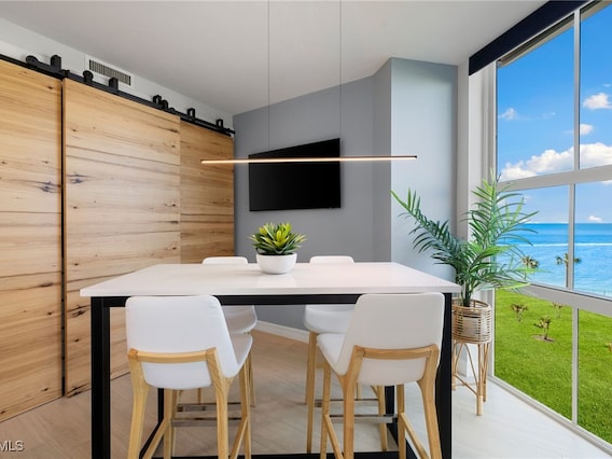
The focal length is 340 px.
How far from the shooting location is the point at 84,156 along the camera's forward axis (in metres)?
2.55

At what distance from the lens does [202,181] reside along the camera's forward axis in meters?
3.77

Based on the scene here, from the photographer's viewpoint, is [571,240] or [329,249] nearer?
[571,240]

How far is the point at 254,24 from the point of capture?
236 centimetres

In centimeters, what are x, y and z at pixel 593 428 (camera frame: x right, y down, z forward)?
(176, 122, 218)

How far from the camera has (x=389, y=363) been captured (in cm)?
131

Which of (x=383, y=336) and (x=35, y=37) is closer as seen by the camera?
(x=383, y=336)

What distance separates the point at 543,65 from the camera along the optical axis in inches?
97.9

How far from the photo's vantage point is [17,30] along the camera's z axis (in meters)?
2.26

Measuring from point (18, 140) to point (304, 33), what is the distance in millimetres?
2076

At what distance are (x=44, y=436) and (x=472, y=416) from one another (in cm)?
264

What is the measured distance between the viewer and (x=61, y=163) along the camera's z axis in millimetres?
2438

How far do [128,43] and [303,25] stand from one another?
1.33 m

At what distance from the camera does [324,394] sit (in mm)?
1622

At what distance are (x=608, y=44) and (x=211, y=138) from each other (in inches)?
133

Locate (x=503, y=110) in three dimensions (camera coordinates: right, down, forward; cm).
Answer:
(158, -95, 280)

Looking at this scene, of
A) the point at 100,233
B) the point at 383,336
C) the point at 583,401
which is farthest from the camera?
the point at 100,233

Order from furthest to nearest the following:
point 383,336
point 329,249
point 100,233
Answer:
point 329,249 > point 100,233 > point 383,336

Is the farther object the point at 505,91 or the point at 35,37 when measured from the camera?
the point at 505,91

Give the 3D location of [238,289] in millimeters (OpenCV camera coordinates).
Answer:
(-273, 241, 1374)

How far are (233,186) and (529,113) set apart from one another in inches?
120

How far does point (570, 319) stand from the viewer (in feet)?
7.67

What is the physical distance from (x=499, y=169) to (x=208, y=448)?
9.38 ft
